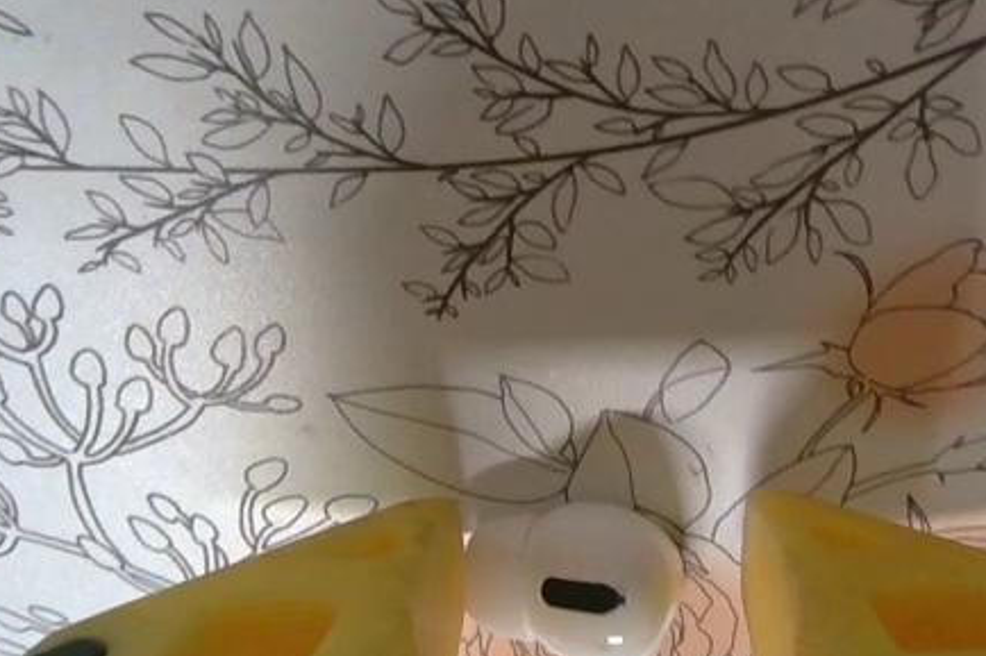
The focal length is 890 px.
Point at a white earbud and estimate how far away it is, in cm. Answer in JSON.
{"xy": [582, 579], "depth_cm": 8.9}
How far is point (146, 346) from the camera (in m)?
0.087
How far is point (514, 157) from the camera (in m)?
0.077
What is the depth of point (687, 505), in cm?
9.5
